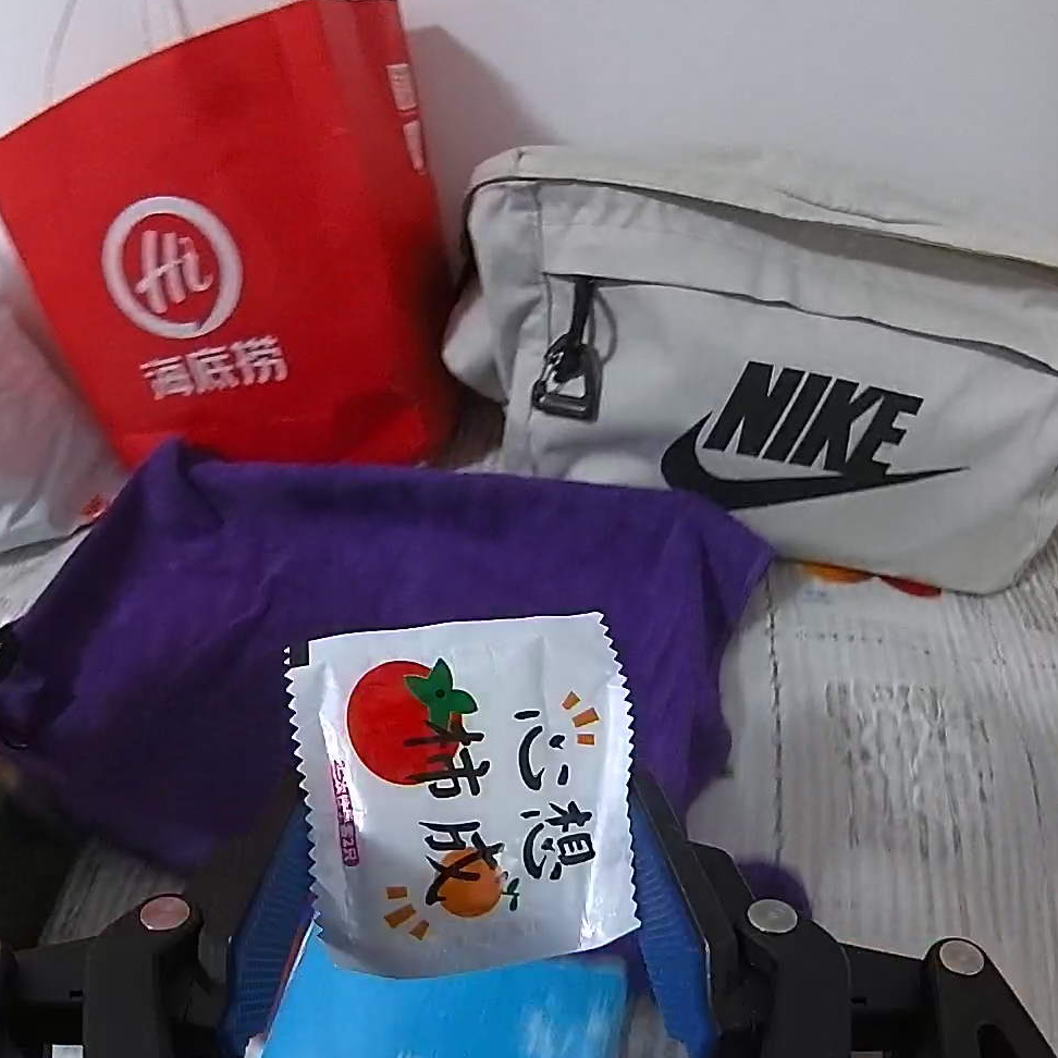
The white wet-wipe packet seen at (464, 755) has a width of 2.2 inches.
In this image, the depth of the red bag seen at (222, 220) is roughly 10.7 inches.
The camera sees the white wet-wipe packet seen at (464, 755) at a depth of 4.3 inches.
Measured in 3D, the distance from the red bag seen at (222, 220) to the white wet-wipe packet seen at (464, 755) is 11.6 inches.
